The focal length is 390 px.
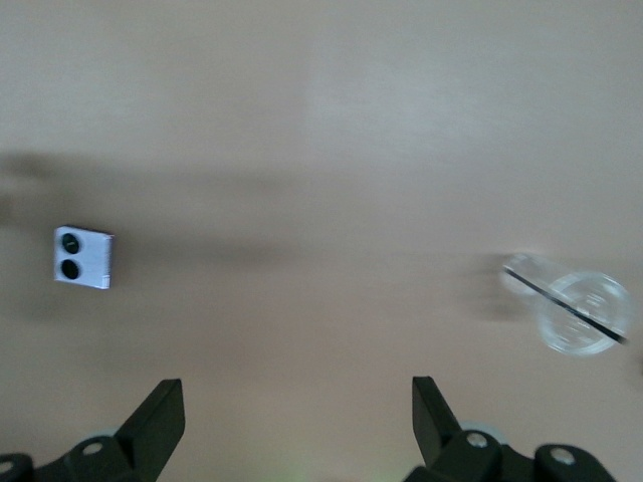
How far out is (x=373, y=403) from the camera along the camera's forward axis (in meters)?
0.621

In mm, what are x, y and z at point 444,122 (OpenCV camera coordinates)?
(158, -158, 506)

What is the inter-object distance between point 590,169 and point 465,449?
544 millimetres

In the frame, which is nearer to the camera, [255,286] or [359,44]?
[359,44]

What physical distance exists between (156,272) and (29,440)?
1.326 ft

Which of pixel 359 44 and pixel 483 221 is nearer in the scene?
pixel 359 44

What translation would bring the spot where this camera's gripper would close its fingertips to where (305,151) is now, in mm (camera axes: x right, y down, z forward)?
(-13, -183, 359)

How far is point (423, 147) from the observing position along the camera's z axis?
515mm

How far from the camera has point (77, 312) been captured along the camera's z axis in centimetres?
60.0

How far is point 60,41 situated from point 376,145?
43.1 cm

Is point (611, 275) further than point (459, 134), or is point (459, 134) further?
point (611, 275)

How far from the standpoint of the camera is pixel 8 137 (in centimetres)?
53.3

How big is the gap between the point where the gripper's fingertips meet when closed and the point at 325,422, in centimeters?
52.5

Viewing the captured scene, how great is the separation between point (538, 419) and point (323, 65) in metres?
0.627

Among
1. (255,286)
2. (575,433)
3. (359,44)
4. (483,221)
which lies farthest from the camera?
(575,433)

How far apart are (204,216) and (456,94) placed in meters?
0.377

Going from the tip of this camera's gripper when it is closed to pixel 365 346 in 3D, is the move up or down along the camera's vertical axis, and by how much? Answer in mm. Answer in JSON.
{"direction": "down", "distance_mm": 100}

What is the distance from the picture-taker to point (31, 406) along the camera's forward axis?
0.649 metres

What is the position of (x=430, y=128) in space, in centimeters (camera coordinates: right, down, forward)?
(14.0, -15.0, 50.9)

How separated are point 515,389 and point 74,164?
2.415 feet

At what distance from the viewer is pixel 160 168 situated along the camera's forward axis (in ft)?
1.760

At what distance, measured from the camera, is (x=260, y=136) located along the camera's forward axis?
520 mm

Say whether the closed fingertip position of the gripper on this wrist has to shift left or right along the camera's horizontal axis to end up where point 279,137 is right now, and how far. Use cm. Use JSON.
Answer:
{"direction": "left", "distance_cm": 4.8}

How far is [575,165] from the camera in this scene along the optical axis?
513mm

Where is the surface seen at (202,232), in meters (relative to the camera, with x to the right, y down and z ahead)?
(-0.175, -0.015, 0.559)

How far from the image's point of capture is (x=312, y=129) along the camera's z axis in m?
0.515

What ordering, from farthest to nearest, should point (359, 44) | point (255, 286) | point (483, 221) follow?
point (255, 286) > point (483, 221) > point (359, 44)
